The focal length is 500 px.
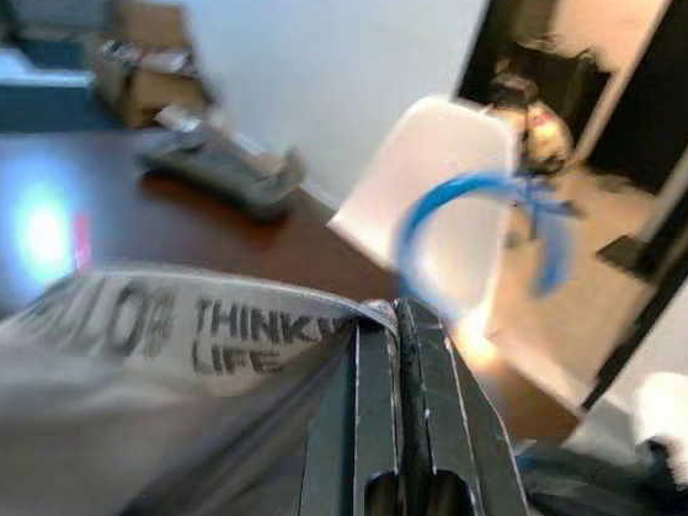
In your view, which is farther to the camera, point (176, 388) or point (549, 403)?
point (549, 403)

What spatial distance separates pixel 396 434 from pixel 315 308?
31mm

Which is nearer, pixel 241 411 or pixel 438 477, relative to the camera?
pixel 438 477

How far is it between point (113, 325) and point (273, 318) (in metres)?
0.056

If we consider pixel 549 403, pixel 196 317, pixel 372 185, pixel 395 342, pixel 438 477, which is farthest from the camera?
pixel 372 185

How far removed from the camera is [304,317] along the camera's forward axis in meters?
0.094

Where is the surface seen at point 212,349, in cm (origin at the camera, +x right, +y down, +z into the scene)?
(-3.0, 2.0, 11.3)

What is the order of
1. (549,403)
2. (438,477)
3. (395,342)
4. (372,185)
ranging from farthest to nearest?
(372,185), (549,403), (395,342), (438,477)

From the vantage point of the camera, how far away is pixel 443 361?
7.9 centimetres

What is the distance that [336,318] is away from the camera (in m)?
0.092

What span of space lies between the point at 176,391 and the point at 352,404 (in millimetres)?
67

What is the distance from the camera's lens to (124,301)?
0.426 ft

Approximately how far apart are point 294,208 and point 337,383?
61.6 cm

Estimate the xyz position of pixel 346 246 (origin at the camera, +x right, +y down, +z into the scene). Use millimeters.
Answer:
(3, -15, 632)

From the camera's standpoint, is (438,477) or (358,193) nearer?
(438,477)

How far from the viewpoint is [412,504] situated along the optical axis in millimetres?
67

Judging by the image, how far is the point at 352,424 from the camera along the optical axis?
7.0 cm

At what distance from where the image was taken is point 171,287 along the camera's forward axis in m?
0.118

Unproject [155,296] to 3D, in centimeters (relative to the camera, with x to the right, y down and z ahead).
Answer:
(-4.6, 0.9, 12.2)

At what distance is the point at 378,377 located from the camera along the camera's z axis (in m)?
0.077

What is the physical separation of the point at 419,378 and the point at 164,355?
7.2 centimetres

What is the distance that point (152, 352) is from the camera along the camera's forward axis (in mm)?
124
